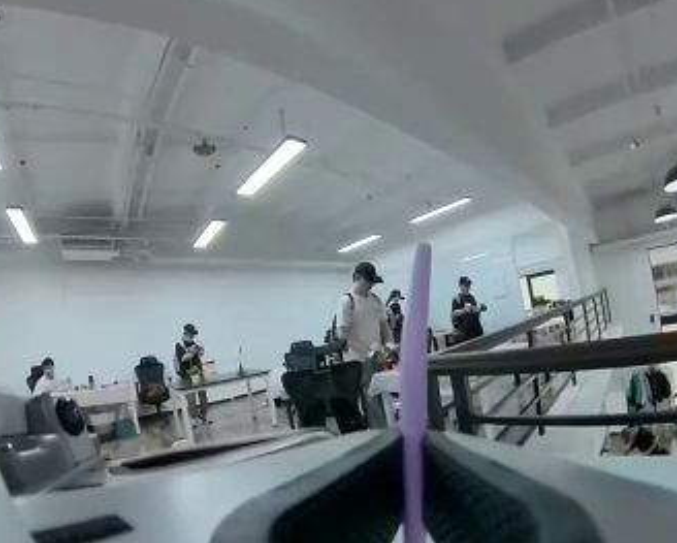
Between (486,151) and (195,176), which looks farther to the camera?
(195,176)

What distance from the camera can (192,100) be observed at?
288.8 centimetres

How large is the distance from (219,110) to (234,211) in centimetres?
262.3

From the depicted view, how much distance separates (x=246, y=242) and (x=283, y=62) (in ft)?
17.32

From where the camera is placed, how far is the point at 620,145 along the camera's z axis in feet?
10.99

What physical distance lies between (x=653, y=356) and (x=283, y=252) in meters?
6.18

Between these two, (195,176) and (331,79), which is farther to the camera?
(195,176)

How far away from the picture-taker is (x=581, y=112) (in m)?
2.92

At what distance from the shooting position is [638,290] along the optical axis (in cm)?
408.7

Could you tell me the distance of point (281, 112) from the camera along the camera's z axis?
3272 millimetres

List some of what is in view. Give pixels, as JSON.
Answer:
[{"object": "straw", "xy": [420, 436]}]

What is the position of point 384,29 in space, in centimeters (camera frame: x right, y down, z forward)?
(15.5, -110.9, 123.6)

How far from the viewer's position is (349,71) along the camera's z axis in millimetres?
1089

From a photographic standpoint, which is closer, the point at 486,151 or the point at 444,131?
the point at 444,131

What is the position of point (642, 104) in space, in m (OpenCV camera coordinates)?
(3.720, -2.287, 2.525)

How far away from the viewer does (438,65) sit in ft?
4.98

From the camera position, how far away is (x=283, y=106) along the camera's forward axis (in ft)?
10.61

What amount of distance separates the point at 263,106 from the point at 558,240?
4.59 meters
